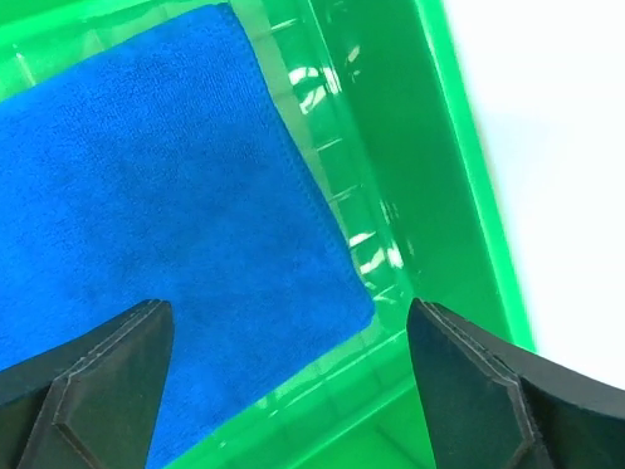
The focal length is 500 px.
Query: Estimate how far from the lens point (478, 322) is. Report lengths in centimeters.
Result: 21.2 cm
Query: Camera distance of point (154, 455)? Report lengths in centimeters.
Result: 20.3 cm
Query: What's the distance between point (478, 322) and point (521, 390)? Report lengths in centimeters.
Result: 13.9 cm
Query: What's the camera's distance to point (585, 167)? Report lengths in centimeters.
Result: 29.3 cm
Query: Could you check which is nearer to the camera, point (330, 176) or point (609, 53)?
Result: point (330, 176)
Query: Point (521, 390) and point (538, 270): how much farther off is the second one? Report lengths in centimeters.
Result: 21.0 cm
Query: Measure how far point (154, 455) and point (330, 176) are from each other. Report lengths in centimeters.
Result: 14.2 cm
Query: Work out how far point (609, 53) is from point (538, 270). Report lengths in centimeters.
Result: 13.0 cm
